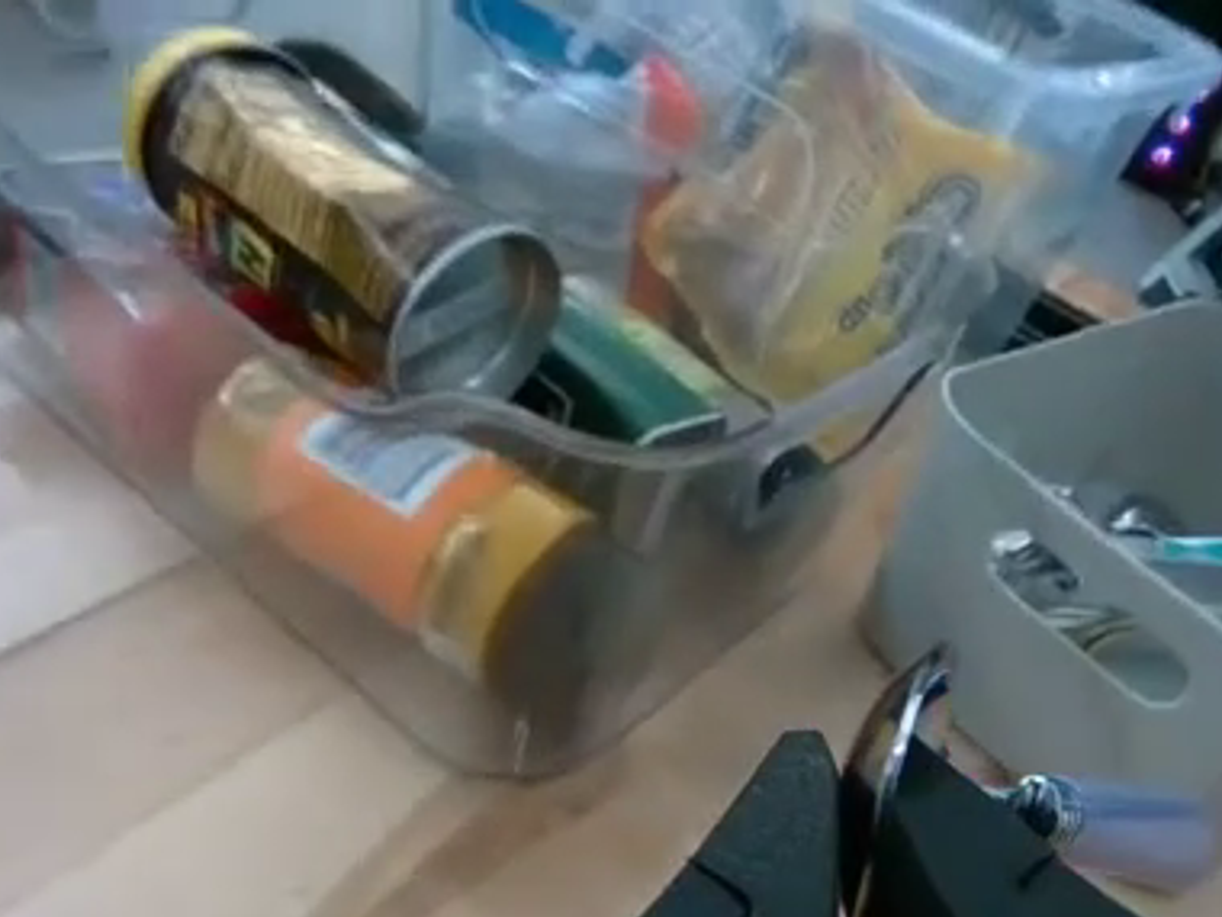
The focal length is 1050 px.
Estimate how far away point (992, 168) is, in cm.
34.6
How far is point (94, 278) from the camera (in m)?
0.25
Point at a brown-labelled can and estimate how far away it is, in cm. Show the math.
Position in the image: (310, 207)
Edges: (132, 79), (532, 367)
Size in pixels = √((532 − 132)² + (367 − 79)²) = 493 px
Actual size ≈ 11.4 cm
Distance from the camera = focal length × actual size / size in pixels = 1050 × 11.4 / 493 = 24.3 cm
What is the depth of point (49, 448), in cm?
27.0
